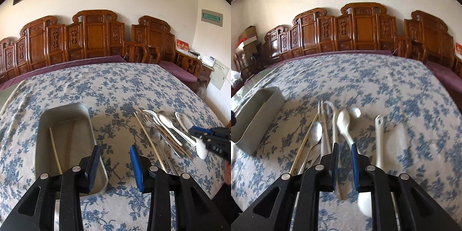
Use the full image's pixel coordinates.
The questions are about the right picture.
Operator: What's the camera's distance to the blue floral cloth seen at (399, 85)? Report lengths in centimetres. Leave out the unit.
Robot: 30.4
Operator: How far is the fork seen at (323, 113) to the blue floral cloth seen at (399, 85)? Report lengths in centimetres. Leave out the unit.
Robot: 24.2
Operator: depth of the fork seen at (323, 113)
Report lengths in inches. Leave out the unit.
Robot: 9.6
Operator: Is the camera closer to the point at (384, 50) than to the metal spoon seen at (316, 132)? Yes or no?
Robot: No.
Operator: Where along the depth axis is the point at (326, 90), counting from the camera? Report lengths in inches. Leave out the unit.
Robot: 12.2
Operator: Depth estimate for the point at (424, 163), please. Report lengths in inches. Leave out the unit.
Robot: 5.5
